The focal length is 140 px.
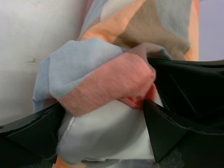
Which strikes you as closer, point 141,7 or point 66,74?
point 66,74

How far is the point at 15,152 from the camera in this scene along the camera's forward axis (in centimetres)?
6.7

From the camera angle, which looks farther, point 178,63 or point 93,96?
point 178,63

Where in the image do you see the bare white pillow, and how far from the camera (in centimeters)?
[105,136], 13.0 centimeters

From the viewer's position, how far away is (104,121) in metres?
0.12

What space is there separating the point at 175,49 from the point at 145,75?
0.331ft

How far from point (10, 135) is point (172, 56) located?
181 mm

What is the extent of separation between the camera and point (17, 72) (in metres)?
0.18

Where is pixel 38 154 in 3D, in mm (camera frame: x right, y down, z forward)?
(-47, 45, 89)

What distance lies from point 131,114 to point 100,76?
0.06 meters

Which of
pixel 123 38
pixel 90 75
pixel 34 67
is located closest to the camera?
pixel 90 75

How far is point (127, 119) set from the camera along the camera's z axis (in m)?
0.14

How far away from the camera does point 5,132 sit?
6.5cm

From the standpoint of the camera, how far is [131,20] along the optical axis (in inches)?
5.69

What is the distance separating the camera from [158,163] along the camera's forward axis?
10.5 cm

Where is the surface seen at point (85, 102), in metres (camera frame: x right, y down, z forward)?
(-0.019, 0.013, 0.105)

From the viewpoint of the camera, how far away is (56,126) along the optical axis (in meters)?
0.12

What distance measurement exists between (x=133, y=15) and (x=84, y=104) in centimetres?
10.7

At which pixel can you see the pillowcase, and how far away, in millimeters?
(105, 75), 105 millimeters
